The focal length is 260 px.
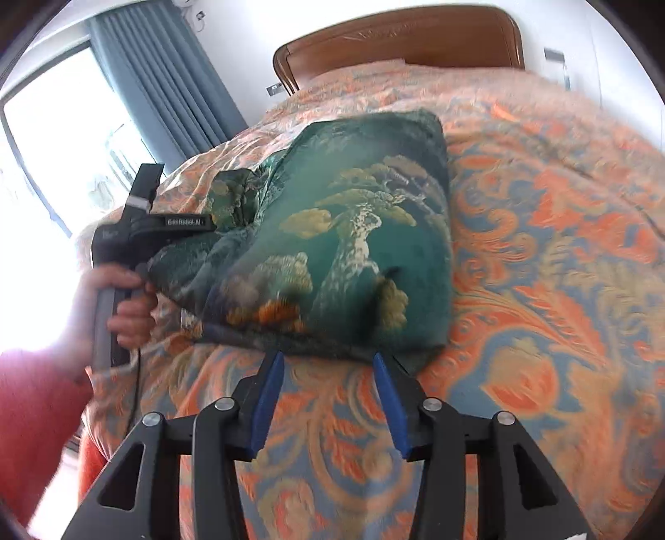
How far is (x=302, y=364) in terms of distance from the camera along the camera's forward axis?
6.25 inches

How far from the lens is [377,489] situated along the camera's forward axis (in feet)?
0.30

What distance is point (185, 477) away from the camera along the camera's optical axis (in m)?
0.12

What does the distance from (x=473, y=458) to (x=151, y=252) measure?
257 millimetres

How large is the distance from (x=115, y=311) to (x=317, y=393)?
0.547ft

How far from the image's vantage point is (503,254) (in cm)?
15.8

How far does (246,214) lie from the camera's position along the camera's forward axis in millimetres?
256

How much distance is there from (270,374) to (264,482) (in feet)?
0.26

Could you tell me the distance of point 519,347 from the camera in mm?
111

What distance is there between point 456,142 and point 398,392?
35.6 centimetres

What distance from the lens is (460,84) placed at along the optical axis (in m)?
0.59

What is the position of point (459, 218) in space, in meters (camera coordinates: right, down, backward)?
(0.115, -0.059, -0.197)

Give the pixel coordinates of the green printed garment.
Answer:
(365, 249)

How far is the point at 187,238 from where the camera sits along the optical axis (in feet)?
0.61

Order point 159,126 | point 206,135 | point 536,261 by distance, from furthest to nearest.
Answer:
point 206,135 > point 159,126 > point 536,261

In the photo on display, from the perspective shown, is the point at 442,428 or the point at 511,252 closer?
the point at 442,428

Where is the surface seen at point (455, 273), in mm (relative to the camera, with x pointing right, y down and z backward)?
(91, -9, -167)

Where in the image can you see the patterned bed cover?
[560, 291]

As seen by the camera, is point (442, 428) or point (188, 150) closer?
point (442, 428)
